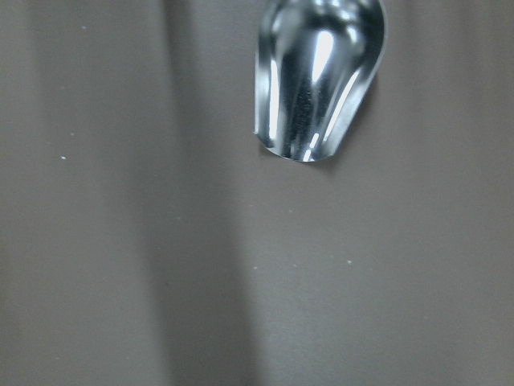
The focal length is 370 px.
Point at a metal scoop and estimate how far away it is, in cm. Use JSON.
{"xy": [320, 76], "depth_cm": 31.6}
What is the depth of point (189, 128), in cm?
33.3
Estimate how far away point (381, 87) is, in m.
0.323
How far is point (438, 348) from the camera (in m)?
0.334
